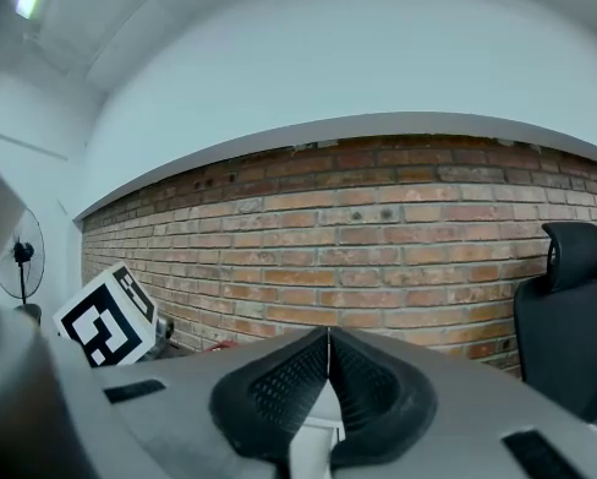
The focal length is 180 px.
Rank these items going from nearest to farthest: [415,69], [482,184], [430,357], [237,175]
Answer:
1. [430,357]
2. [415,69]
3. [482,184]
4. [237,175]

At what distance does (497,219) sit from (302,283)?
0.589 metres

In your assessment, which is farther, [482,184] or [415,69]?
[482,184]

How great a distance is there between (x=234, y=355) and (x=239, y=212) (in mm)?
592

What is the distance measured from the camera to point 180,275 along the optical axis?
2.353ft

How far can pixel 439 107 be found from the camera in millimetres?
283

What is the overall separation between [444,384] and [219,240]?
27.13 inches

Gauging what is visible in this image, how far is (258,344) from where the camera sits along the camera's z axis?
87 mm

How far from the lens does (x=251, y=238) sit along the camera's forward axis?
599 millimetres

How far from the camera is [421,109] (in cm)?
30.0

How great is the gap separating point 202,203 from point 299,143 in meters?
0.441

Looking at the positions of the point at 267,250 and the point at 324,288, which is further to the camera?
the point at 267,250

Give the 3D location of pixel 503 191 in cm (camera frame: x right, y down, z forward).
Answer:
(57.0, -13.1, 31.8)

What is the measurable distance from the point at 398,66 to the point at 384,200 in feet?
1.202

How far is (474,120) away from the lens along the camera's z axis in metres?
0.271

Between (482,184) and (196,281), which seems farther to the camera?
(196,281)

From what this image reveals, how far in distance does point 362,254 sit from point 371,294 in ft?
0.365

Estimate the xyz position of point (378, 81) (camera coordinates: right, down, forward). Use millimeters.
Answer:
(181, -389, 335)

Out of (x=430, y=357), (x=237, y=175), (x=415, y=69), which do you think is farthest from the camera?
(x=237, y=175)

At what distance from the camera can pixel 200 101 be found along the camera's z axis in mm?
555

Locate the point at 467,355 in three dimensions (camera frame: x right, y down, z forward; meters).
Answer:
(0.454, 0.341, 0.337)

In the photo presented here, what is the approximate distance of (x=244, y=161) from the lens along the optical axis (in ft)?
2.070

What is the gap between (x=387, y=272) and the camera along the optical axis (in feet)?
1.455
